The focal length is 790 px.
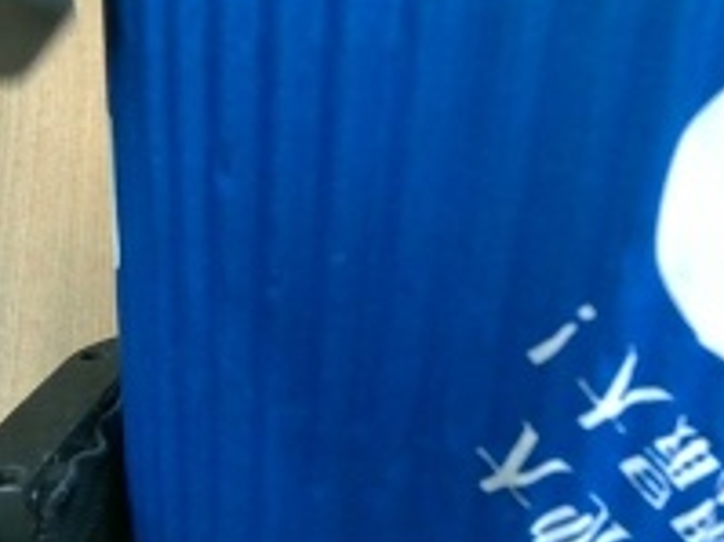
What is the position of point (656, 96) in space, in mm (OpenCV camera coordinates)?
(16, -10, 44)

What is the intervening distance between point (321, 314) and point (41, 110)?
171mm

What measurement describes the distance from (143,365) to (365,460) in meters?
0.021

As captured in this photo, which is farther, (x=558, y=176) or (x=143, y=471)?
(x=143, y=471)

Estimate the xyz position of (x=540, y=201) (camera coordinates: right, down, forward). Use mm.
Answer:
(10, -4, 45)

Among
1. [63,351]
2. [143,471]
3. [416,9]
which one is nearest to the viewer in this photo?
[416,9]

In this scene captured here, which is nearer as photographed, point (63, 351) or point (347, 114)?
point (347, 114)

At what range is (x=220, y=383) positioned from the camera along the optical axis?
0.055 m

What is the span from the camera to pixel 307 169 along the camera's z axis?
48 millimetres

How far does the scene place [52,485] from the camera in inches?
2.57

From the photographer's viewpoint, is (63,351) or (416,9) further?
(63,351)

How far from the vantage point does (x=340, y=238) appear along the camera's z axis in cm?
4.8

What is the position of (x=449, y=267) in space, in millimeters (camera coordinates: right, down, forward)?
(5, 0, 47)

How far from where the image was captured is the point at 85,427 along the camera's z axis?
0.239 feet

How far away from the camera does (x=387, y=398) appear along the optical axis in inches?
1.95

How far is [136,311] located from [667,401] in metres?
0.039

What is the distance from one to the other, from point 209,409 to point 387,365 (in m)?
0.015

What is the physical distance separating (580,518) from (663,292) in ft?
0.052

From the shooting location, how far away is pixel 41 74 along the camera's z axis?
0.668ft

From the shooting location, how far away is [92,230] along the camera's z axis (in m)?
0.180

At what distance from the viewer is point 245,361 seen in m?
0.053

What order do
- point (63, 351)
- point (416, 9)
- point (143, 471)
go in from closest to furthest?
point (416, 9), point (143, 471), point (63, 351)
